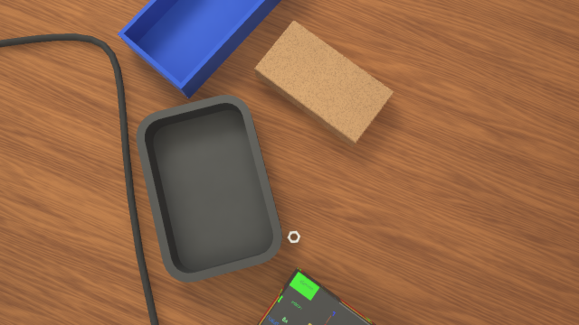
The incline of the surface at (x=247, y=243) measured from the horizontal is 0°.
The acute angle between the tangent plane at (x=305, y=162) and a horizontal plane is 0°.
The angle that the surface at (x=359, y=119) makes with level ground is 0°.
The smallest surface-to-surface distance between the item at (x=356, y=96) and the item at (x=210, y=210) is 2.9 cm.
